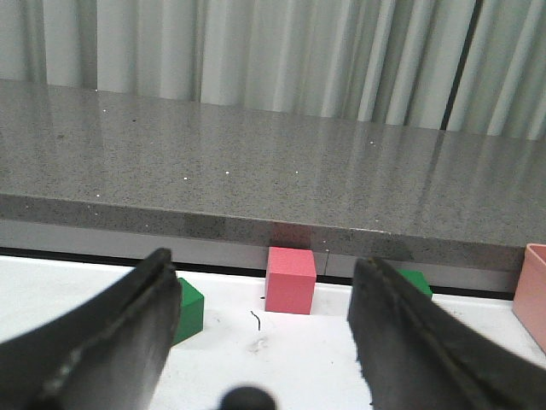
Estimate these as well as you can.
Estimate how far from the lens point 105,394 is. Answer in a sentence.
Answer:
The estimated depth of point 105,394 from the camera is 7.4 cm.
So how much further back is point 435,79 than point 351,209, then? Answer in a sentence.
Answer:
The additional distance from the camera to point 435,79, beyond point 351,209, is 49.9 cm.
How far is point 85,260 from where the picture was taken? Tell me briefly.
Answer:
Looking through the camera, point 85,260 is about 59.9 cm away.
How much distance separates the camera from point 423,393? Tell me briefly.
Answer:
The image puts point 423,393 at a depth of 7.9 cm.
